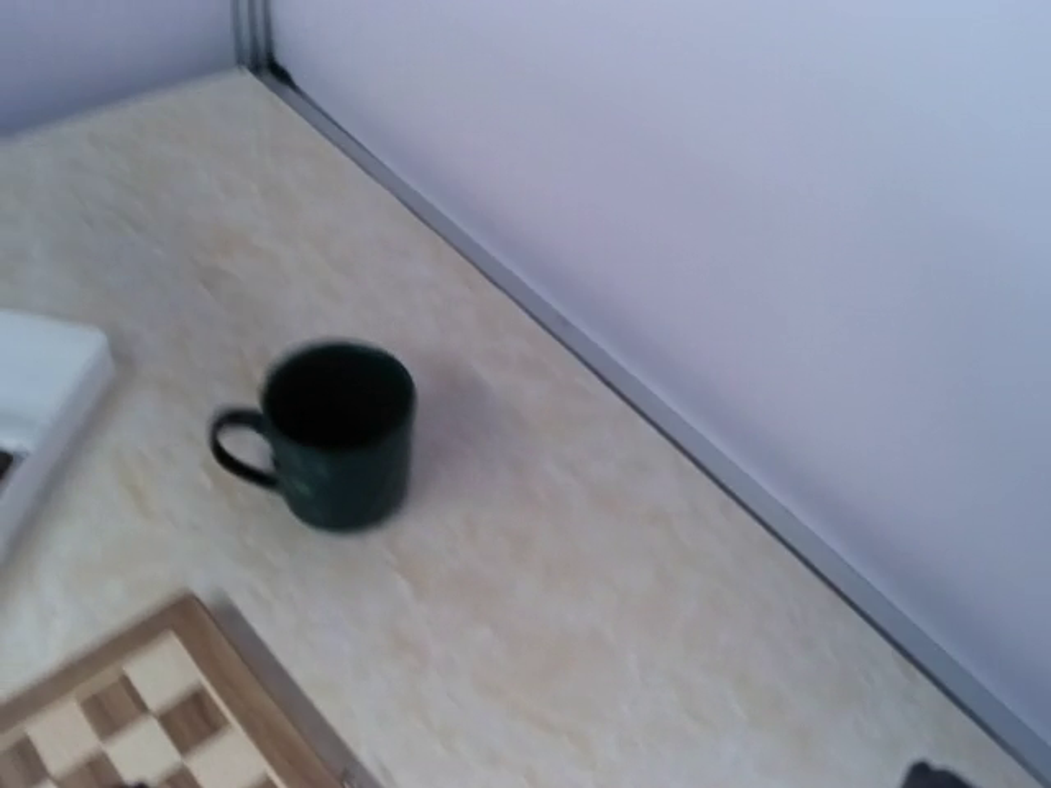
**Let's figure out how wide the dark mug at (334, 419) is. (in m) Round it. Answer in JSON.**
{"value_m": 0.10}

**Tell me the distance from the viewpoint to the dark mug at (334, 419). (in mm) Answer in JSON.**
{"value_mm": 534}

